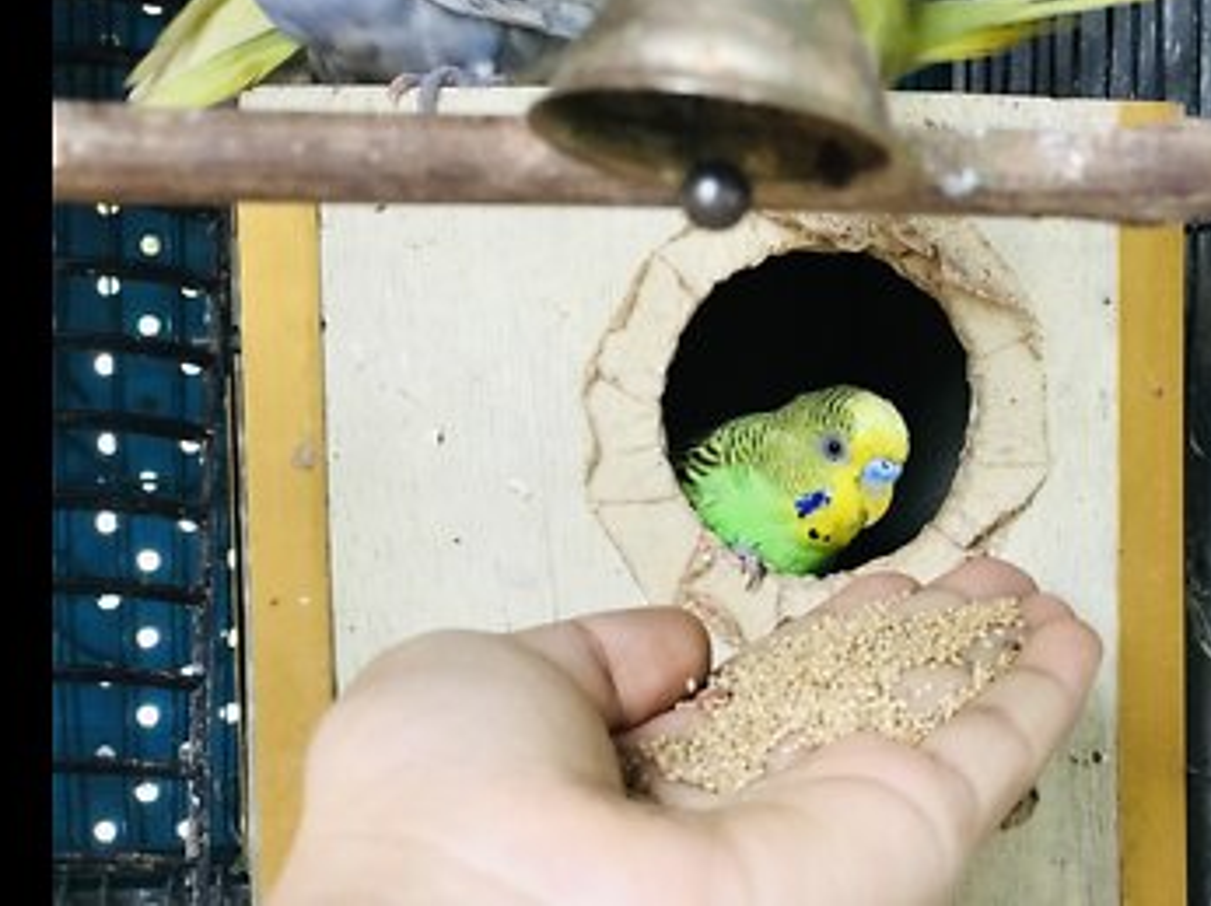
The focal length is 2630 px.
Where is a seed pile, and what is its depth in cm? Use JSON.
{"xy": [834, 690], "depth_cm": 50.4}
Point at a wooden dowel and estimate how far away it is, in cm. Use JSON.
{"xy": [558, 176], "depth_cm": 34.6}
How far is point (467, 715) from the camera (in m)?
0.434
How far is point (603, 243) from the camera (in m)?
0.550
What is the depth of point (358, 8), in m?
0.600
